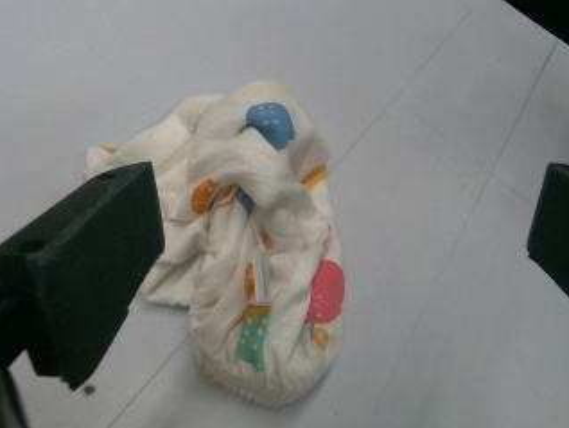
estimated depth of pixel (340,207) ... 23.4 cm
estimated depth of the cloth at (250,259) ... 17.0 cm
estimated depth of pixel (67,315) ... 6.4 cm
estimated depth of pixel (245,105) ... 18.7 cm
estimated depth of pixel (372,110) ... 27.8 cm
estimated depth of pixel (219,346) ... 15.7 cm
